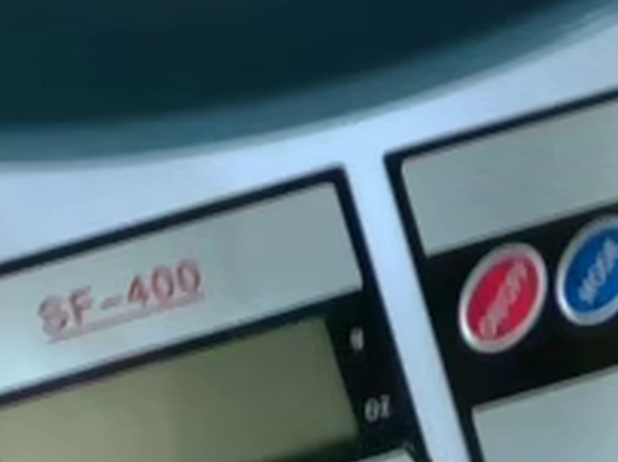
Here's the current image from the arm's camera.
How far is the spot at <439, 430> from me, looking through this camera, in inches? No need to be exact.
6 inches.
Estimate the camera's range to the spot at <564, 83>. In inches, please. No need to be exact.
5 inches.
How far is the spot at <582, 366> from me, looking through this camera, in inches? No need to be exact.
5 inches.
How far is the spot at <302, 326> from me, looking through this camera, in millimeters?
142 millimeters.
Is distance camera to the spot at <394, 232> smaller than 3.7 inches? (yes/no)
No.
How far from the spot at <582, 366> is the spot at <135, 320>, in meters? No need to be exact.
0.06 meters.
